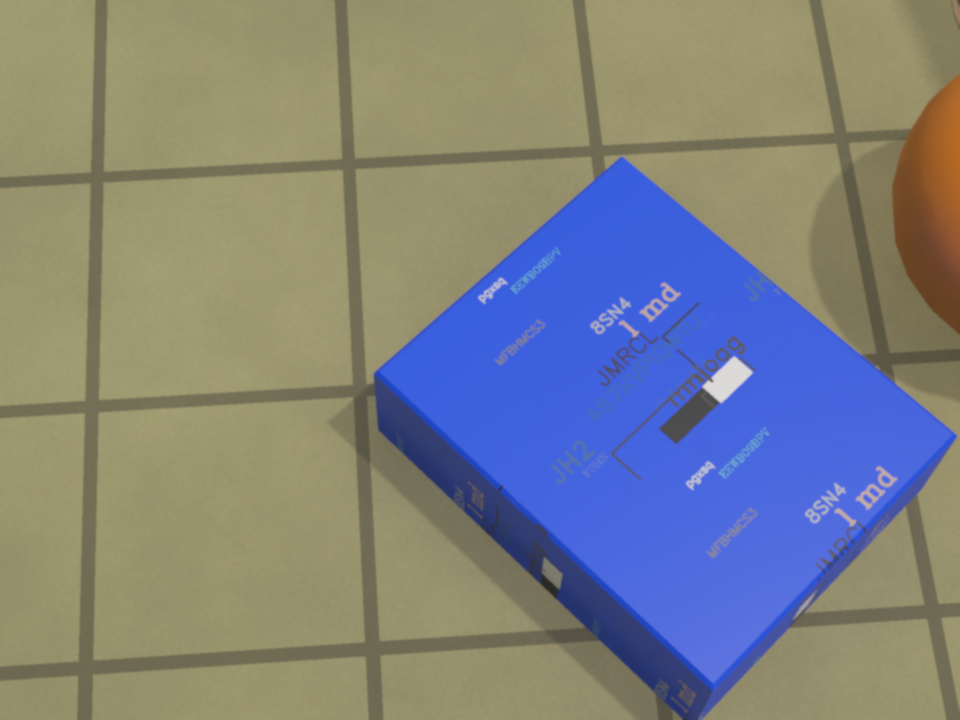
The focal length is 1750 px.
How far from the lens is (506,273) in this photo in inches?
13.33

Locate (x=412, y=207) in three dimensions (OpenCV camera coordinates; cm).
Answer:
(-1.5, -3.3, 37.8)

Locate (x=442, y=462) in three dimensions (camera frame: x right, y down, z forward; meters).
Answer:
(-0.007, 0.020, 0.335)

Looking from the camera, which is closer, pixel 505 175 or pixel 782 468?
pixel 782 468

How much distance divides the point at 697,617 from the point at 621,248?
0.075 m

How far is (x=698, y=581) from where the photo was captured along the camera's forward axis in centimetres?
31.2

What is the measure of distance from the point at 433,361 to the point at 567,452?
0.102 ft

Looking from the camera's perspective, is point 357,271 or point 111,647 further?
point 357,271

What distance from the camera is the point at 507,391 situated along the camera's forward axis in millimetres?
328

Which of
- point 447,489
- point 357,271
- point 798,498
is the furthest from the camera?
point 357,271

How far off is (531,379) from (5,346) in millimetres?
113

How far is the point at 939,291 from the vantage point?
0.338 m

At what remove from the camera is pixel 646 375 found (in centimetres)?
33.0

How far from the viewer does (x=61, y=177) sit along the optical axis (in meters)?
0.380

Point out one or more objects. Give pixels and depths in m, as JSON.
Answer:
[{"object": "box", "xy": [657, 435], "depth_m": 0.324}]

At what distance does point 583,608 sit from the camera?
0.330m

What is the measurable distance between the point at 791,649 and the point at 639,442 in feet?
0.172

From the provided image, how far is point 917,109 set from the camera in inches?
15.41
